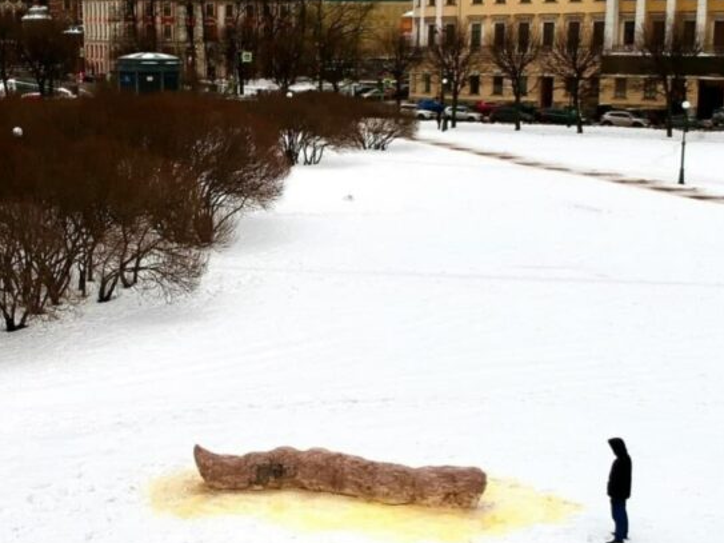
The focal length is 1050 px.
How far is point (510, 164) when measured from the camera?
161ft

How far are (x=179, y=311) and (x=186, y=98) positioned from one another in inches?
526

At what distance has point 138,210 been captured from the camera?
25.5 meters

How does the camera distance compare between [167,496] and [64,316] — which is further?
[64,316]

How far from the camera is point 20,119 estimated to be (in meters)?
31.4

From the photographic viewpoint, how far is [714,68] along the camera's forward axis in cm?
6981

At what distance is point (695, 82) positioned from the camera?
241 feet

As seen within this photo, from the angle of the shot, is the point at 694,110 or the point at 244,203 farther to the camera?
the point at 694,110

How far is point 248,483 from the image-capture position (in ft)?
45.9

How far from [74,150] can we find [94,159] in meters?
1.01

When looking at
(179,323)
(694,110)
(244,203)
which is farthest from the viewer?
(694,110)

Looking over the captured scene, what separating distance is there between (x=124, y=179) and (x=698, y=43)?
54.1 m

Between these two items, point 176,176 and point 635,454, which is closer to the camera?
point 635,454

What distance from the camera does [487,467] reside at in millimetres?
15166

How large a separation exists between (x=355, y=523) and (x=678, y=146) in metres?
48.4

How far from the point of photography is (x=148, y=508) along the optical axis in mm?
13443

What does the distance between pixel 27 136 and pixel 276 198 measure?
8.31 m

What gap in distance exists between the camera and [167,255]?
2585cm

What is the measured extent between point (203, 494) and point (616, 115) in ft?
201

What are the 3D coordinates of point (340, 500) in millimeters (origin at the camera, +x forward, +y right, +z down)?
(13695, -279, 2988)

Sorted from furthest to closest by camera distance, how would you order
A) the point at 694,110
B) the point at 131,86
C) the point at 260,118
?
the point at 694,110
the point at 131,86
the point at 260,118

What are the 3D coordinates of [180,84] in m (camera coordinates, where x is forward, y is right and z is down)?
(51.13, -8.84, -9.10)

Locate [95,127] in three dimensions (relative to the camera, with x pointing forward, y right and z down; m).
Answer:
(31.00, -7.90, -4.26)
